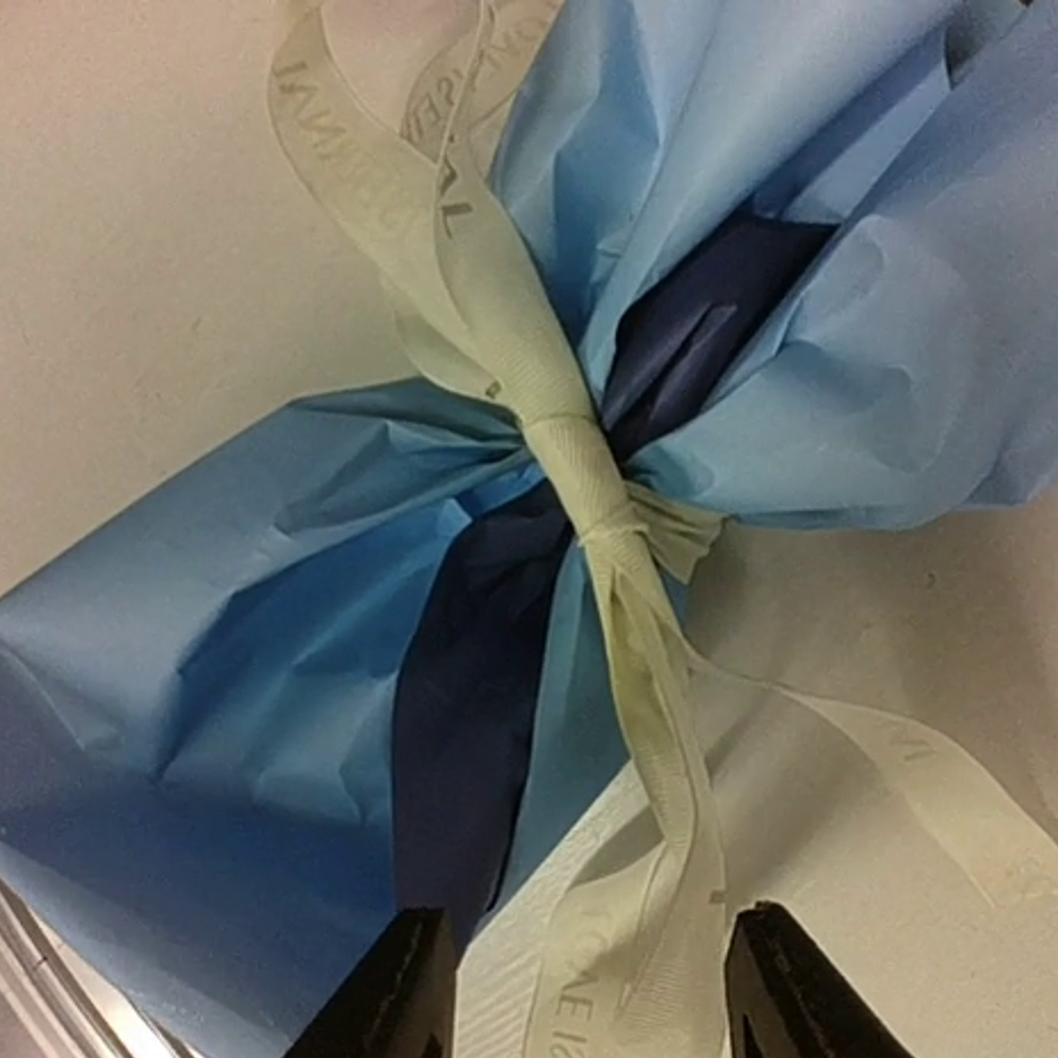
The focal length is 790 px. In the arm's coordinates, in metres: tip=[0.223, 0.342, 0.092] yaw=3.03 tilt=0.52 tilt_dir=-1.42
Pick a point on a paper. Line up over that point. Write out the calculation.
Paper: at (172, 753)
Spot straight below the gripper: (653, 769)
Offset right in the picture: about -0.100 m
Offset up in the picture: about 0.010 m
Picture right, in the arm's axes = (cos(yaw), sin(yaw)) = (cos(3.03), sin(3.03)) = (-0.994, 0.111)
Picture up, in the arm's axes = (-sin(yaw), cos(yaw)) = (-0.111, -0.994)
Move = offset right * picture right + offset up * picture up = -0.100 * (-0.994, 0.111) + 0.010 * (-0.111, -0.994) = (0.098, -0.021) m
Goal = tip + move = (0.223, 0.342) + (0.098, -0.021) = (0.321, 0.321) m
Distance to move = sqrt(0.098^2 + (-0.021)^2) = 0.100 m
Lined up before moving (within 0.02 m)? 0.100 >= 0.02, so no
